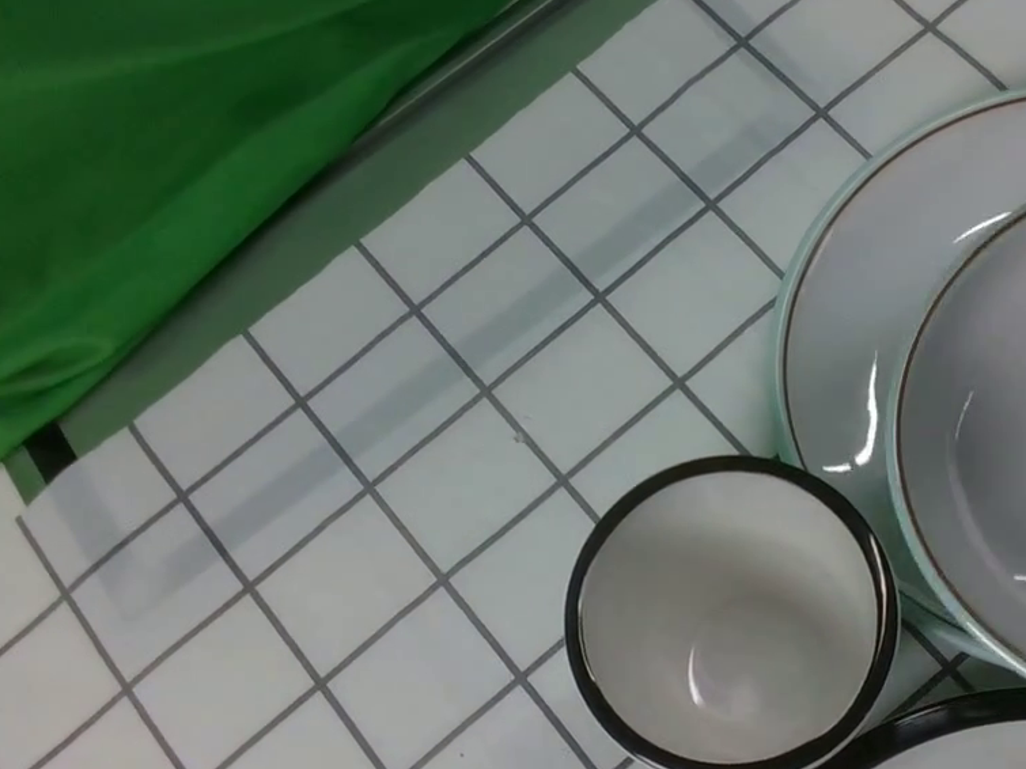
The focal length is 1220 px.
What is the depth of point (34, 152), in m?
0.367
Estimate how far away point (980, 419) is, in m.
0.349
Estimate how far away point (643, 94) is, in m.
0.412
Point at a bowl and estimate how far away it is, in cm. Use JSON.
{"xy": [730, 602], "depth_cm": 33.8}
